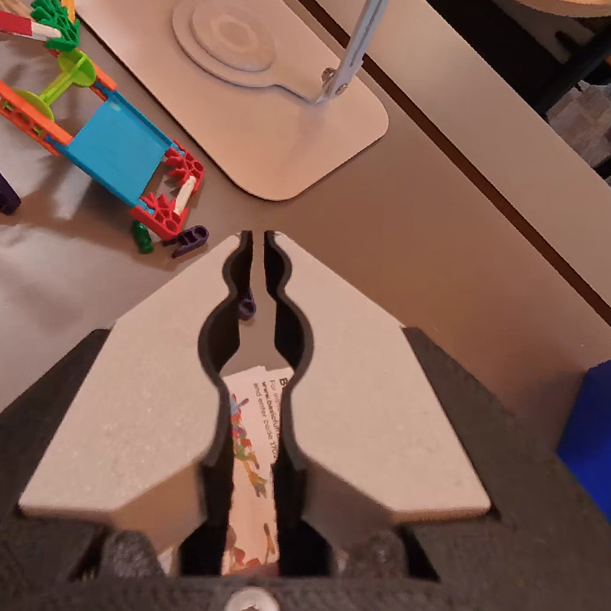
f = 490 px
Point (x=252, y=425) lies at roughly 20.4 centimeters from the camera.
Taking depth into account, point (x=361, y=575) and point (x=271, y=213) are 24.2 centimeters apart.
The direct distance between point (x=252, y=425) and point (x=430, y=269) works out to 17.8 centimeters.
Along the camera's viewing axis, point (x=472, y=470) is 7.3 centimeters out.
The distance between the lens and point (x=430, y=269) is 32.8 centimeters.
